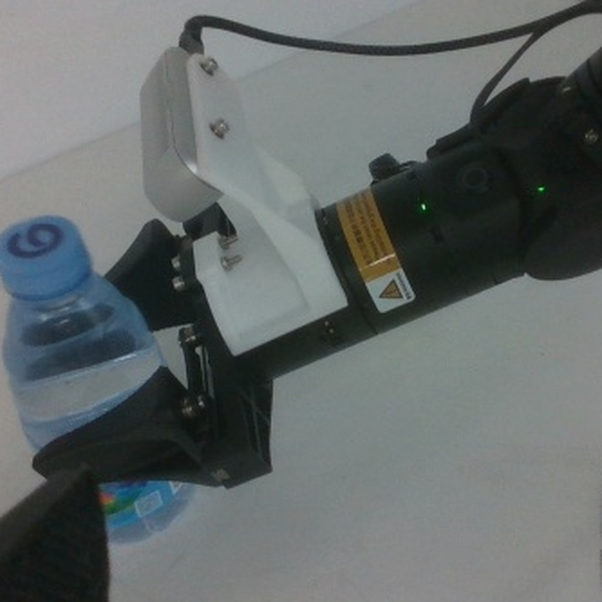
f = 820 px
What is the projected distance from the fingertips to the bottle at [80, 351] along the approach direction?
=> 17.8 cm forward.
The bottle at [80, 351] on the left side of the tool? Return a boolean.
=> true
